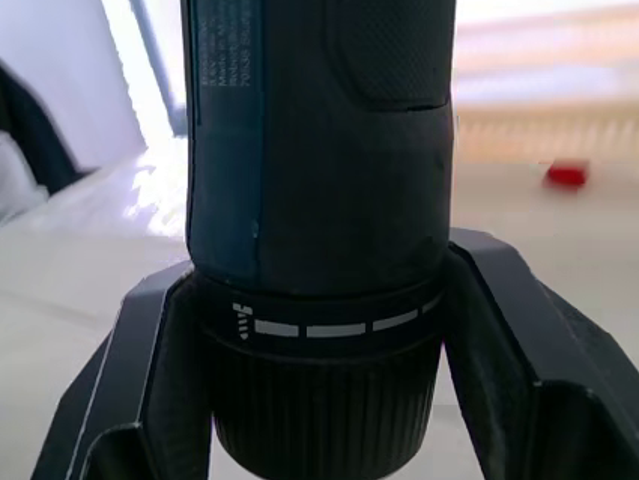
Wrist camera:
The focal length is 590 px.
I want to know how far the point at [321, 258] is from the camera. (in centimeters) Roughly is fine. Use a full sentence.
The point at [321, 258] lies at roughly 7cm from the camera.
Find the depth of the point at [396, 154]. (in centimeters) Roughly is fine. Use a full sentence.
From where the picture was taken, the point at [396, 154] is about 7cm away.
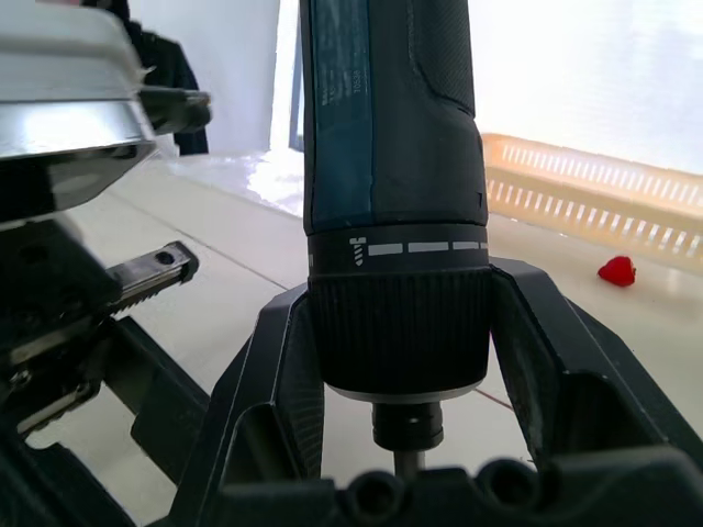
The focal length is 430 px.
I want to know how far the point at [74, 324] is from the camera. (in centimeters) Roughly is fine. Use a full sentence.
The point at [74, 324] lies at roughly 11cm from the camera.
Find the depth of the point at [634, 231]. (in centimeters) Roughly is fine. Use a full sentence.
From where the picture was taken, the point at [634, 231] is about 42cm away.
